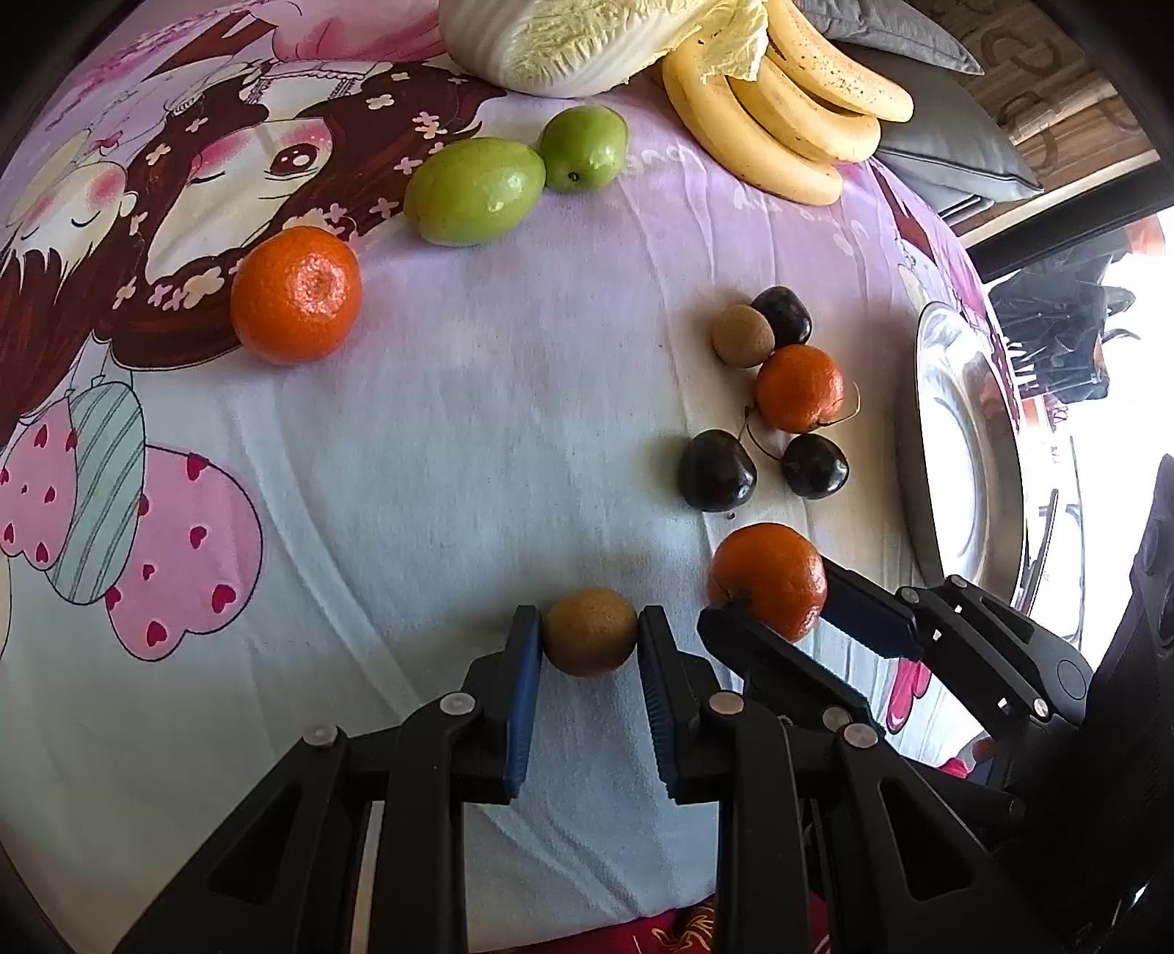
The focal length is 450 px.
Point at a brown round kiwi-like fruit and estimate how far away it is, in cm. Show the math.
Pixel: (588, 634)
Opposite edges: (589, 588), (589, 677)
Size in the image = 677 - 588 = 89 px
True size ~ 2.4 cm
Depth = focal length * true size / size in the image = 450 * 2.4 / 89 = 12.1 cm
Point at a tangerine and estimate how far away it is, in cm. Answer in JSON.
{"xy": [295, 299], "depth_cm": 9.0}
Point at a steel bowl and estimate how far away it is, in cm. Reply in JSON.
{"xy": [955, 432], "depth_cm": 25.8}
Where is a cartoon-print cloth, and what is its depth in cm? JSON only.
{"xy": [242, 555], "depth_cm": 10.1}
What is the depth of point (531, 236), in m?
0.148
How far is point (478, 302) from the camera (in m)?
0.137
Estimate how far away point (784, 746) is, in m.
0.063
